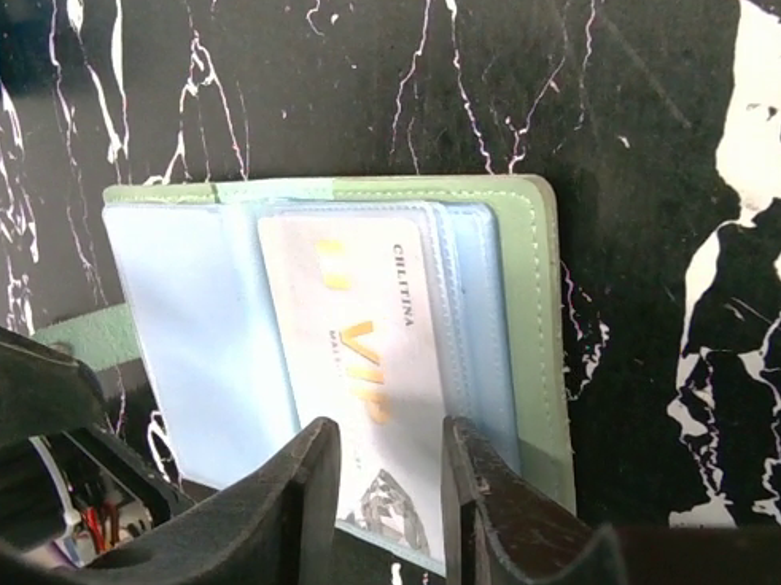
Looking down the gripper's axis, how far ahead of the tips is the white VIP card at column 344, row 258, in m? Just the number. 0.033
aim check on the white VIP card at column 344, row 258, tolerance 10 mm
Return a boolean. false
